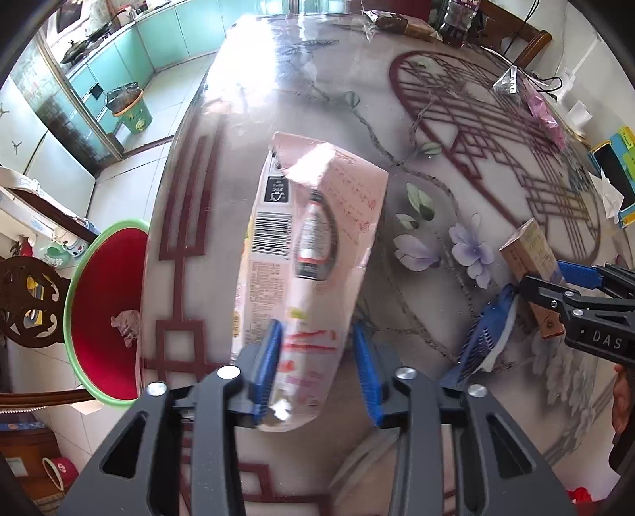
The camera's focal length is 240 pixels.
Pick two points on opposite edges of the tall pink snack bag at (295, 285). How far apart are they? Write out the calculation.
True size ~ 6.0 cm
Endpoints: (239, 272), (355, 300)
Size in the image = sqrt((355 - 239)**2 + (300 - 272)**2) = 119 px
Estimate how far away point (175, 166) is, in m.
0.177
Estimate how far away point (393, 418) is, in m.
0.064
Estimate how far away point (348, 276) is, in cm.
11.6
